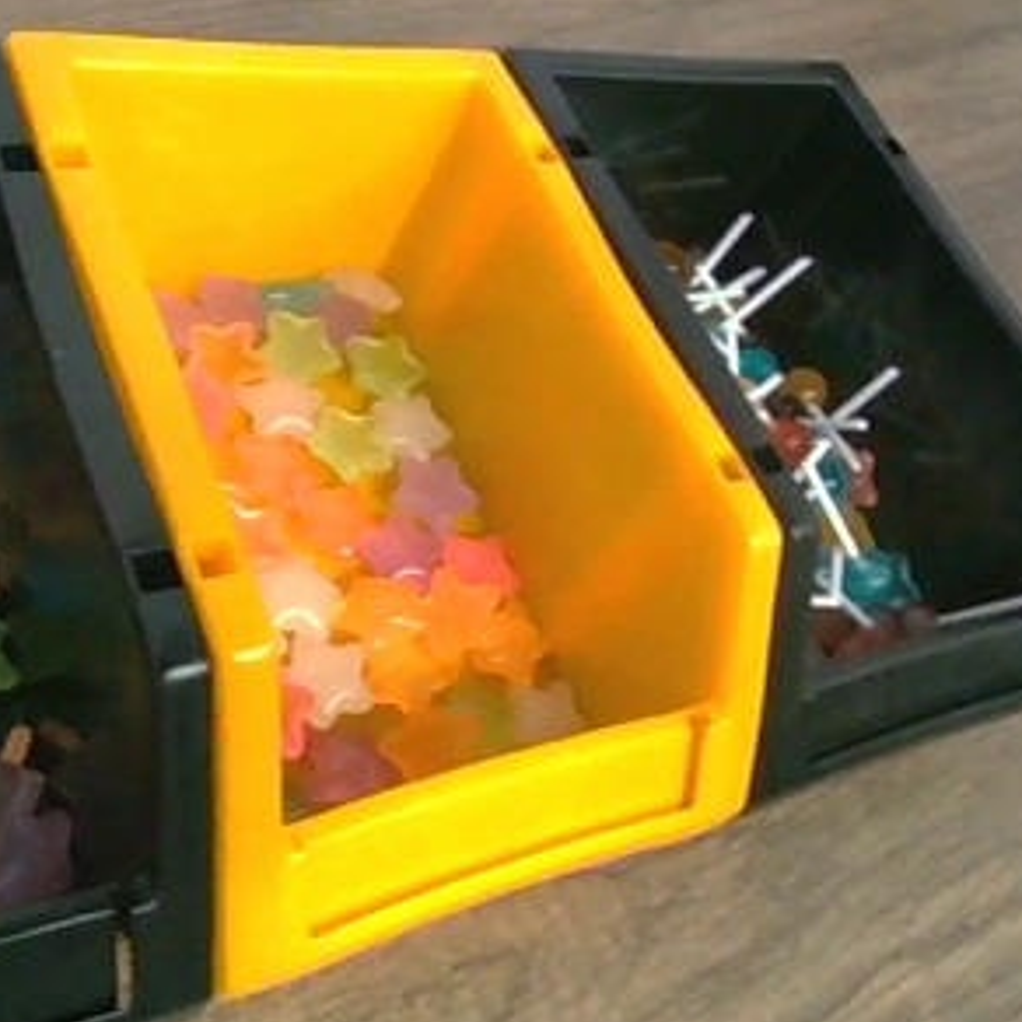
**Question:** Give me the longest visible dimension of the yellow plastic bin at [264, 162].
1) 10.0 cm
2) 32.4 cm
3) 5.6 cm
4) 18.0 cm
**Answer:** 4

**Question:** distance camera the black plastic bin at [995, 456]
1) 35.9 cm
2) 14.7 cm
3) 23.0 cm
**Answer:** 1

